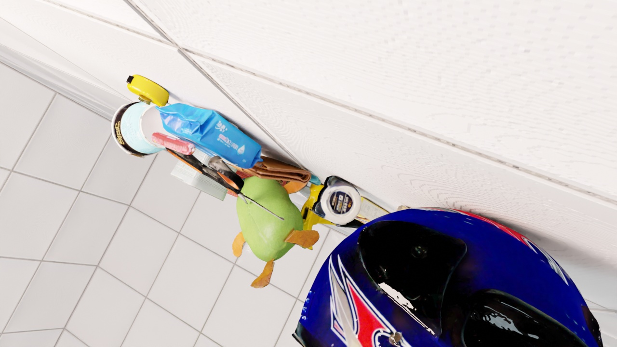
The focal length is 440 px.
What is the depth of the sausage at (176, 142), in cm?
64.3
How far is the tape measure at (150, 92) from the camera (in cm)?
63.4
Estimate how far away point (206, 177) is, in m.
0.810
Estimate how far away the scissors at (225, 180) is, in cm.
70.2
